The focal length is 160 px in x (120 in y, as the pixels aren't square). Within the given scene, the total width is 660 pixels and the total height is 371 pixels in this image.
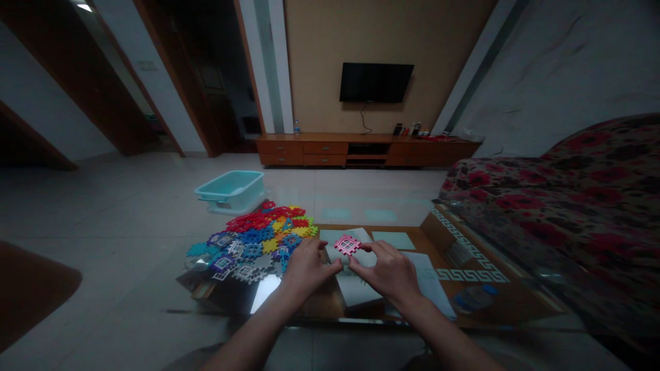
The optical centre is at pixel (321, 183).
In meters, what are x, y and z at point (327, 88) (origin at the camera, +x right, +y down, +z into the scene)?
(0.069, -1.360, 1.713)

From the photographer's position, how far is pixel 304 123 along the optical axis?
1.933m

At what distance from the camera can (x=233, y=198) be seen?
1.973 ft

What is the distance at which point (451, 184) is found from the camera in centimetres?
121.3

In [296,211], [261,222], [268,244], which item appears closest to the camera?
[268,244]

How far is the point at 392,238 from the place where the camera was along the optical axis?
0.538 meters

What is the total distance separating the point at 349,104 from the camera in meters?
1.853

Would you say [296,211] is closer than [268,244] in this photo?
No

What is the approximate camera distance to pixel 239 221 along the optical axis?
1.836 feet

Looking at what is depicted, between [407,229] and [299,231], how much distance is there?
30.67 inches

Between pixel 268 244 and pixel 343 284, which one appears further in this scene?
pixel 343 284

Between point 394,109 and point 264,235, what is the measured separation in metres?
2.236

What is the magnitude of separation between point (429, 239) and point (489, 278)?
19.44 inches

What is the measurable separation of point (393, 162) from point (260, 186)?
5.378 ft

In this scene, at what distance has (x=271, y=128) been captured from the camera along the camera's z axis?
6.608 feet

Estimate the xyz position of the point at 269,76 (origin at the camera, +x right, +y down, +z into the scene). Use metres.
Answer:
(-0.512, -1.417, 1.584)

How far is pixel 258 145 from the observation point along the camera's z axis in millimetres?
1844

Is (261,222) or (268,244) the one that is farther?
(261,222)

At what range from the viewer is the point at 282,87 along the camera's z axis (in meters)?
1.673

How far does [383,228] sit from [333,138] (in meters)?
1.478

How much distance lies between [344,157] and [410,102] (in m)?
1.123

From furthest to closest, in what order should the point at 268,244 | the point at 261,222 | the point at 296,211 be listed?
1. the point at 296,211
2. the point at 261,222
3. the point at 268,244

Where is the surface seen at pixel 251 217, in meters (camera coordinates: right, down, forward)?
(-0.259, 0.159, 0.588)
